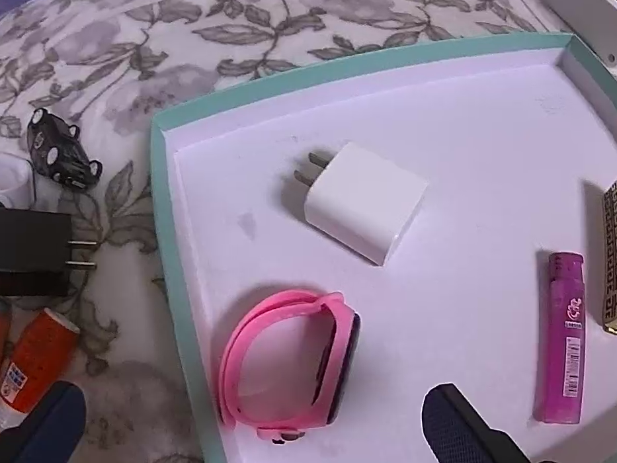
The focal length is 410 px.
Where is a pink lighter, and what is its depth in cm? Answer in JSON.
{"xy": [564, 336], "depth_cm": 13.9}
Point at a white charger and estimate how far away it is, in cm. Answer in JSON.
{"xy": [366, 204], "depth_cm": 16.1}
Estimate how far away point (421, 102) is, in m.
0.21
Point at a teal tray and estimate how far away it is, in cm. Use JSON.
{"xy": [170, 223], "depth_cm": 18.0}
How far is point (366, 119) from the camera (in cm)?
20.9
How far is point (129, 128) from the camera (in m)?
0.24
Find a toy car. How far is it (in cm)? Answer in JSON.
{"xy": [61, 154], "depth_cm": 20.1}
